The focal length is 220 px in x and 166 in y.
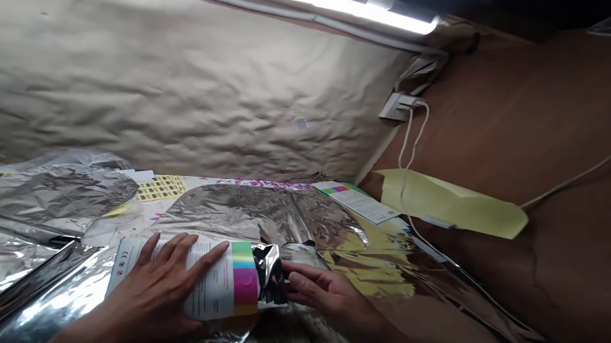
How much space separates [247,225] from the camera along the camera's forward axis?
495mm

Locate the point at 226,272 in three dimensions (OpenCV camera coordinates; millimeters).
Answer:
(-106, 183, 282)

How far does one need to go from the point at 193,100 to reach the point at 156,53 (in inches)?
5.42

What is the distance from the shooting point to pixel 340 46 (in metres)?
0.550

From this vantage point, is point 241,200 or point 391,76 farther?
point 391,76

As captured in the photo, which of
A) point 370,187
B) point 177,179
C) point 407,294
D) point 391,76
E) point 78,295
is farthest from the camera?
point 370,187

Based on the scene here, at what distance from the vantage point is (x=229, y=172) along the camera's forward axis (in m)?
0.666

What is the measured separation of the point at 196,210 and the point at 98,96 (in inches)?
16.42

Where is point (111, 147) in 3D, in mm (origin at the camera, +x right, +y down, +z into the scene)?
(-505, -86, 463)

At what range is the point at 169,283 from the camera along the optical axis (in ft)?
0.741

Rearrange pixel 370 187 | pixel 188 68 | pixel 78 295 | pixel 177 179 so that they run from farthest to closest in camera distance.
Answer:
pixel 370 187 → pixel 177 179 → pixel 188 68 → pixel 78 295

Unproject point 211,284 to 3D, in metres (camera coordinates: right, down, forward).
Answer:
(-0.121, 0.198, 0.266)

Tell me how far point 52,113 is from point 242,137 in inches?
18.26

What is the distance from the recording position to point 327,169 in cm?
82.1

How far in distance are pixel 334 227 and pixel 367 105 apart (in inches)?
18.10

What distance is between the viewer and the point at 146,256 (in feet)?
0.812

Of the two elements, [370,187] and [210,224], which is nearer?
[210,224]

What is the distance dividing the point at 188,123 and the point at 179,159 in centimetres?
14.4

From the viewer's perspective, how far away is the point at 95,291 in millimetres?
243

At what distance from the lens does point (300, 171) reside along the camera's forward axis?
2.587ft

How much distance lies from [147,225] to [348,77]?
66.9 cm

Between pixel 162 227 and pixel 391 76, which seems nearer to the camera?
pixel 162 227

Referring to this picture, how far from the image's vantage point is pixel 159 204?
450mm
